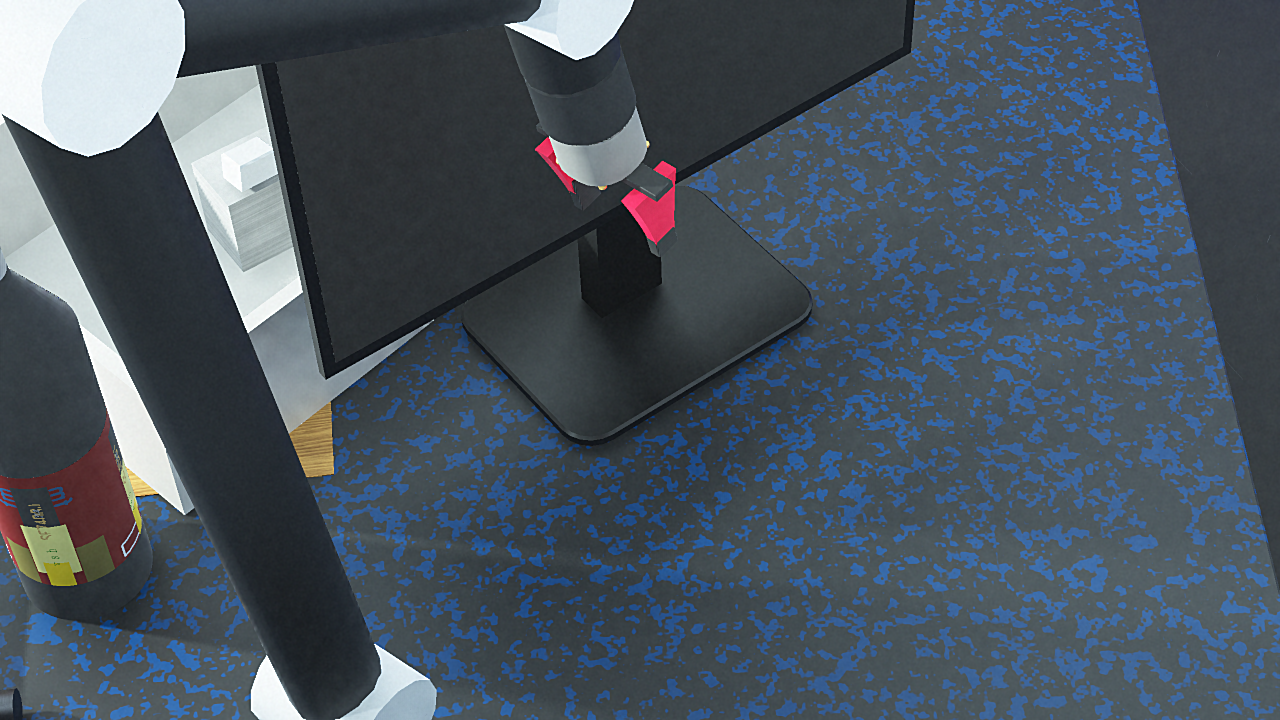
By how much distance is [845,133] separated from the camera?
1815 millimetres

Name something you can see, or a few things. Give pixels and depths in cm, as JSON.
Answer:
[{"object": "monitor", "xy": [477, 204], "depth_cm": 149.7}]

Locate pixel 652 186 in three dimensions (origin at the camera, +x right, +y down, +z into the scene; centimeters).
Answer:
(0.7, -9.7, 129.5)

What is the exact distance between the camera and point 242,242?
5.610 feet

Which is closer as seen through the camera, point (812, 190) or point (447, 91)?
point (447, 91)

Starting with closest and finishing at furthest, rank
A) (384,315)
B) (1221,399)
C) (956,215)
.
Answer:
(384,315)
(1221,399)
(956,215)

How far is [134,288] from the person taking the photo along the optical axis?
0.976 m

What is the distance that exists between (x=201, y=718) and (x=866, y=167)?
0.668 metres

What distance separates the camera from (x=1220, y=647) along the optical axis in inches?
58.94

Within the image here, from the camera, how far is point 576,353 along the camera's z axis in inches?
65.43

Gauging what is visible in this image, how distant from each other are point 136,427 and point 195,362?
54.3 cm

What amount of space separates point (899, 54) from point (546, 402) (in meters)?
0.366

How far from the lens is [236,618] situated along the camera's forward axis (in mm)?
1534

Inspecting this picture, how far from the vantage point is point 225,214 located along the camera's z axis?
5.558 feet

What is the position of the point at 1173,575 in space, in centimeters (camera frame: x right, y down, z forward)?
(35.4, 14.3, 153.5)

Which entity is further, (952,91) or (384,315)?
(952,91)

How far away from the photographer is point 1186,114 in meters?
2.695

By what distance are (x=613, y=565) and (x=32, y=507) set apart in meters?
0.381
